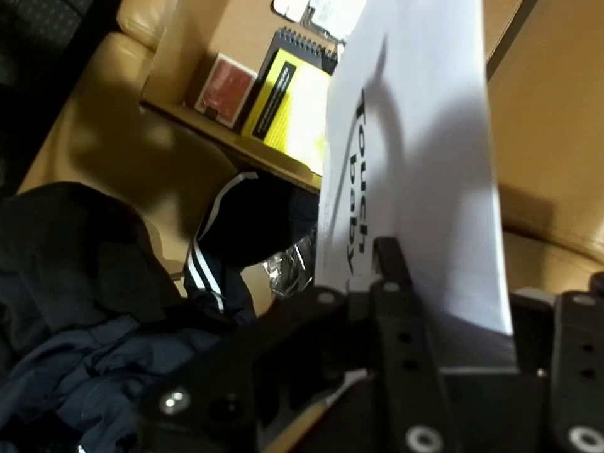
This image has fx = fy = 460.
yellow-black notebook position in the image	296,100
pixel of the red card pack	225,90
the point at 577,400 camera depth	8 cm
